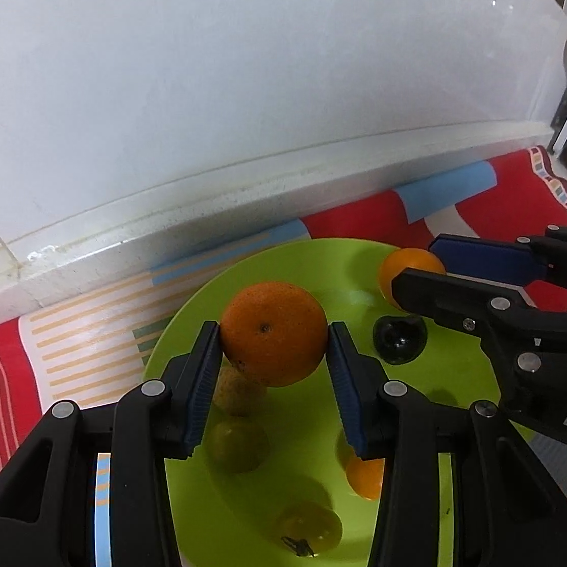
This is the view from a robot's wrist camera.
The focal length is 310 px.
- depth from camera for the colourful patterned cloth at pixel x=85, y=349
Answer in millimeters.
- ~152 mm.
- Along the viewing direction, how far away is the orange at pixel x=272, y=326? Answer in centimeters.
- ~9.9 cm.
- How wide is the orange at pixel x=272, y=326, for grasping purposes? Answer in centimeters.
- ~3.7 cm.
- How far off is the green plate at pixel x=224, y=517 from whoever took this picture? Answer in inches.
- ~4.0 in.
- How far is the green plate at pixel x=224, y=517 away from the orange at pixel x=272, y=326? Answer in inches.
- ~3.8 in.
